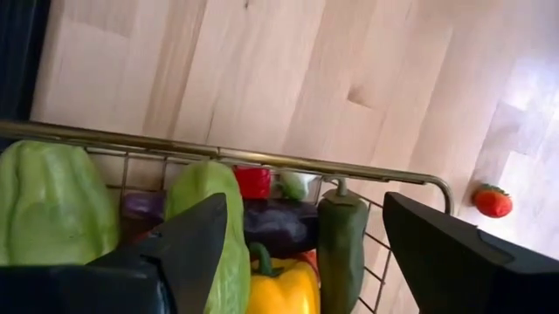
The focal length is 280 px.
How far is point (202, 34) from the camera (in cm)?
22.5
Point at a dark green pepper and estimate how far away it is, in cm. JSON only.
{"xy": [340, 249], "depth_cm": 20.0}
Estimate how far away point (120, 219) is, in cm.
20.4
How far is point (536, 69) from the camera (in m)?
0.331
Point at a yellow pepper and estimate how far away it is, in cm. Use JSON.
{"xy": [279, 288], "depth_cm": 18.9}
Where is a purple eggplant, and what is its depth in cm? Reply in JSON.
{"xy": [279, 221], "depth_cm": 22.9}
